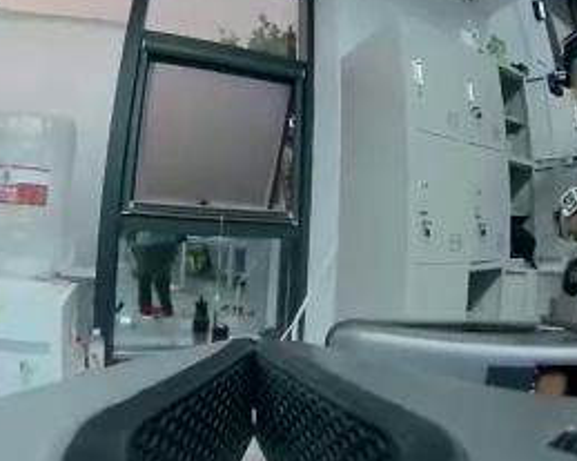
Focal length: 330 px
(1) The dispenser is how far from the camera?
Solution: 0.67 meters
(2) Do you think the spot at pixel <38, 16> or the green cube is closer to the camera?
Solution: not in the image
